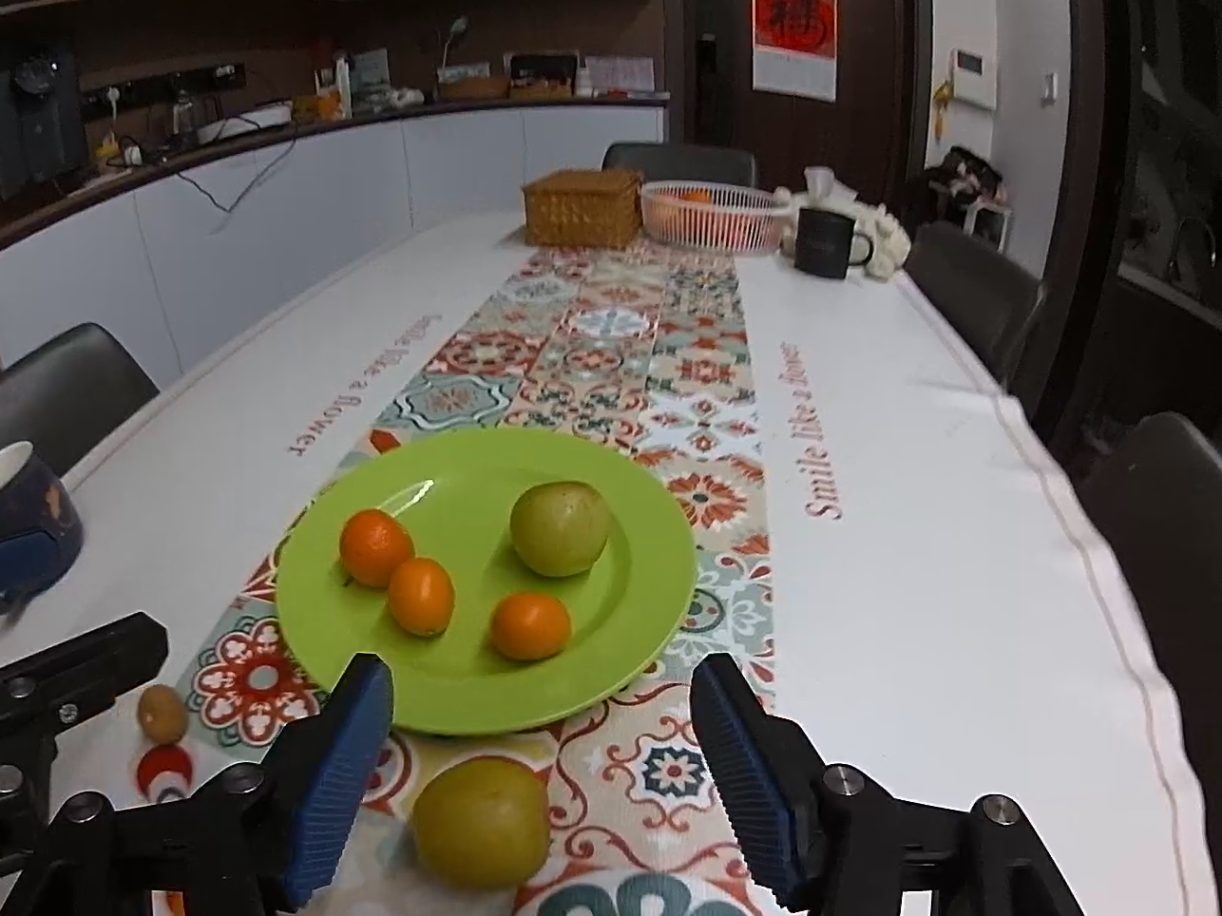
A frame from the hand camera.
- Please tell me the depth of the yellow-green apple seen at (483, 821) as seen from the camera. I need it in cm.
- Its depth is about 16.7 centimetres.
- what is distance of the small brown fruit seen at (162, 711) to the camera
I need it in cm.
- The depth is 21.9 centimetres.
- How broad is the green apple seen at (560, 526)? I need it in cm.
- Somewhere near 5.0 centimetres.
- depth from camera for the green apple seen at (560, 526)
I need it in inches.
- About 11.1 inches from the camera.
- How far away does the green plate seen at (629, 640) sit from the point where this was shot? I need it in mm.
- Depth: 255 millimetres.
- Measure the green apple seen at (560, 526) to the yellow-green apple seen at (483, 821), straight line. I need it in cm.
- Approximately 14.8 centimetres.
